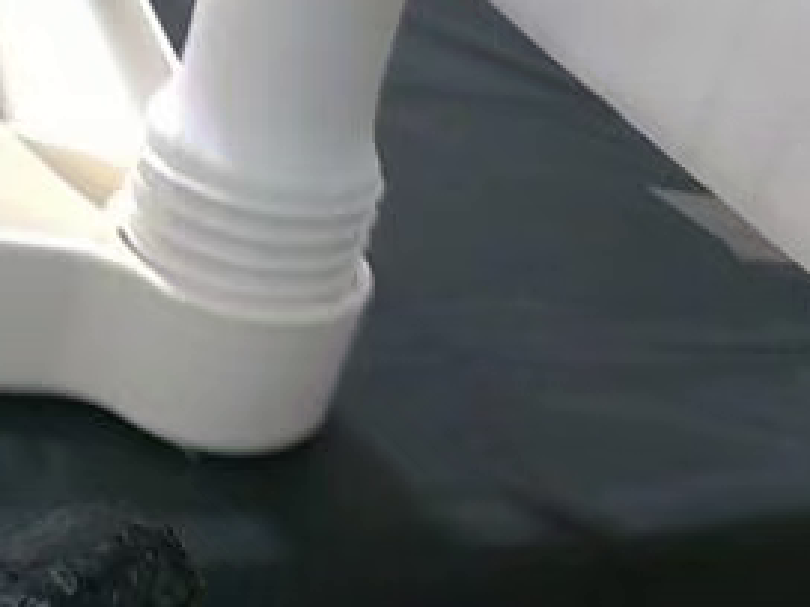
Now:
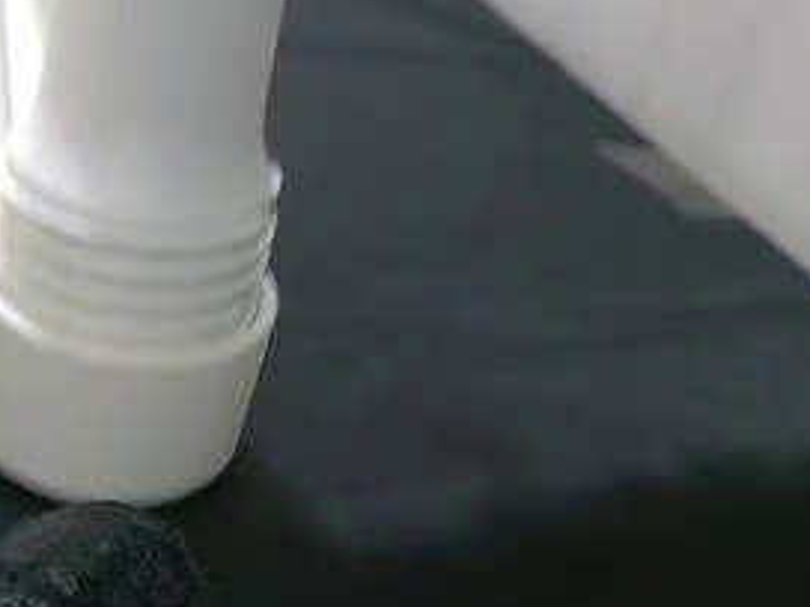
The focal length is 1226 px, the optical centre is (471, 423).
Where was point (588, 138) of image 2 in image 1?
[644, 182]
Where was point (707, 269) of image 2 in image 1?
[758, 302]
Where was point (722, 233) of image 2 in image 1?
[774, 276]
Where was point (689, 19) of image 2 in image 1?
[745, 74]
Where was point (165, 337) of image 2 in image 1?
[279, 298]
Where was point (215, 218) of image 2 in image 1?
[331, 191]
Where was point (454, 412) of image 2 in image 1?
[524, 403]
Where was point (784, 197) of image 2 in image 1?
out of view
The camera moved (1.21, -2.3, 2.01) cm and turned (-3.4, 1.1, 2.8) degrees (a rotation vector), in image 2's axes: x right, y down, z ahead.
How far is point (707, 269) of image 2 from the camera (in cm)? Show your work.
Match in image 1: (758, 302)
Lens distortion: small
Corrected for the turn = (758, 302) rotated by (3.4, -1.1, -2.8) degrees = (727, 215)
Parallax in y = 215 − 269 = -54 px
Pixels from centre = 215 − 423 = -208 px
Depth = (focal length × move down − pixels from centre × move ahead) ÷ parallax = (1226 × (-2.3) − (-208) × 2.01) ÷ (-54) = (-2819.8 − (-418.08)) ÷ (-54) = -2401.72 ÷ (-54) = 44.5 cm
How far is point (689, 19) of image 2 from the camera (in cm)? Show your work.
Match in image 1: (745, 74)
Lens distortion: small
Corrected for the turn = (745, 74) rotated by (3.4, -1.1, -2.8) degrees = (706, -17)
Parallax in y = -17 − 19 = -36 px
Pixels from centre = -17 − 423 = -440 px
Depth = (focal length × move down − pixels from centre × move ahead) ÷ parallax = (1226 × (-2.3) − (-440) × 2.01) ÷ (-36) = (-2819.8 − (-884.4)) ÷ (-36) = -1935.4 ÷ (-36) = 53.8 cm
